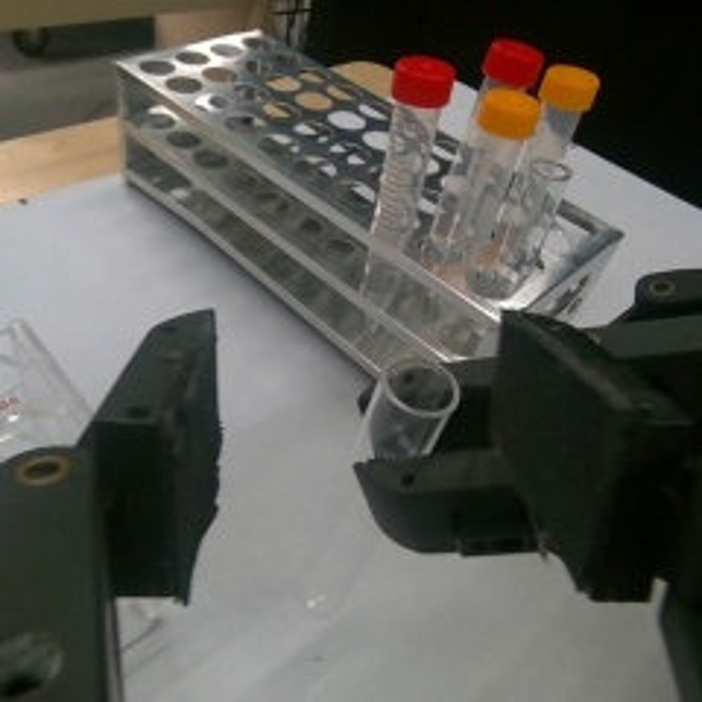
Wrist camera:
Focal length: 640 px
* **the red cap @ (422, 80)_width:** 20mm
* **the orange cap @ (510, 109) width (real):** 19mm
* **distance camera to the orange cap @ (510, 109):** 222mm
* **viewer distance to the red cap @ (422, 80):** 213mm
